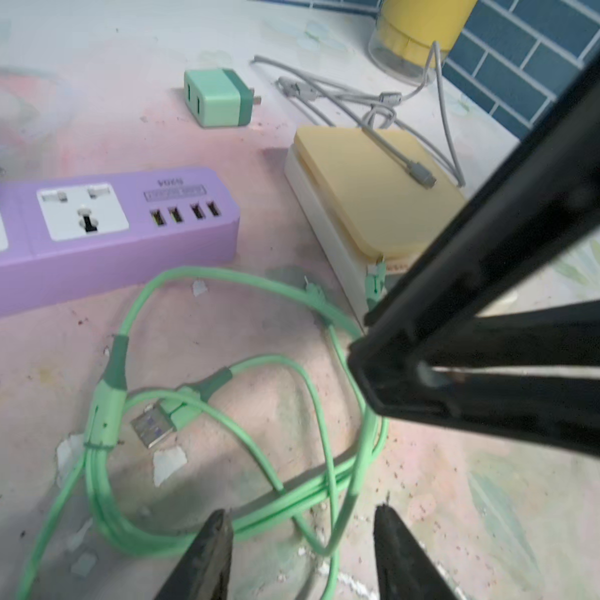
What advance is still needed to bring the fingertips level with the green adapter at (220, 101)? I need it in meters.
about 0.252 meters

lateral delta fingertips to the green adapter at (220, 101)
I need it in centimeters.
6.5 centimeters to the left

